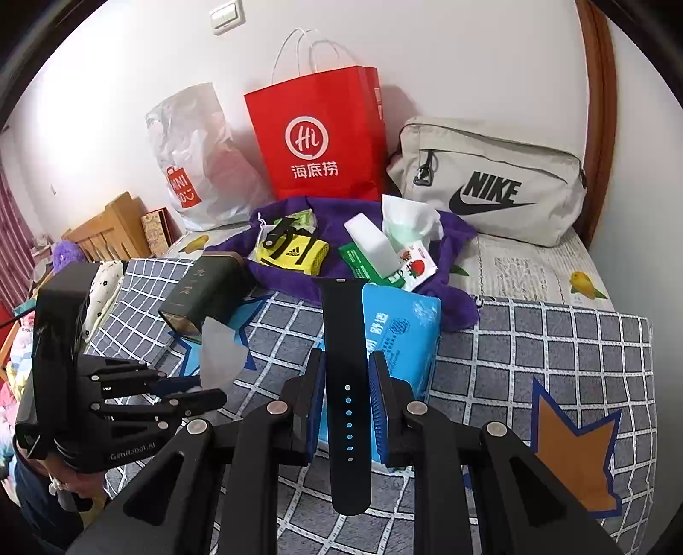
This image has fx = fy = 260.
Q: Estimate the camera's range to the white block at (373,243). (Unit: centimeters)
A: From where the picture was taken, the white block at (373,243) is about 28.9 cm away.
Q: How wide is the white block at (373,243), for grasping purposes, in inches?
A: Width-wise, the white block at (373,243) comes in at 1.2 in.
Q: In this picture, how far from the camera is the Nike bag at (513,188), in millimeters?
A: Relative to the camera, the Nike bag at (513,188) sits at a depth of 321 mm.
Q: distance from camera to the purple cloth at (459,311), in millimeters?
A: The purple cloth at (459,311) has a depth from the camera of 267 mm.
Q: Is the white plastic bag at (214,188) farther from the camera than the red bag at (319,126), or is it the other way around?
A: Given the white plastic bag at (214,188) and the red bag at (319,126), the farther one from the lens is the white plastic bag.
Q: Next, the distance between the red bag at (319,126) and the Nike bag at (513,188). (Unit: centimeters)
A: The real-world distance between the red bag at (319,126) and the Nike bag at (513,188) is approximately 33.3 cm.
